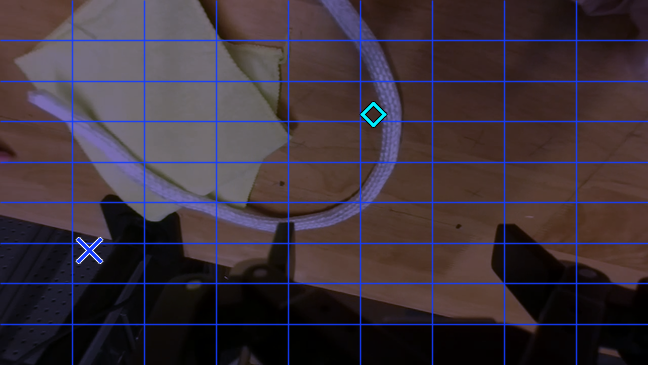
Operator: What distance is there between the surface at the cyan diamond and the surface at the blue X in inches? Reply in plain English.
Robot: It's about 42.1 inches.
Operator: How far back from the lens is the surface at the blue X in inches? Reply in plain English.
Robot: Estimated at 40.9 inches.
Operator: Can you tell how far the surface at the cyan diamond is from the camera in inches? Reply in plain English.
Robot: About 10.2 inches from the camera.
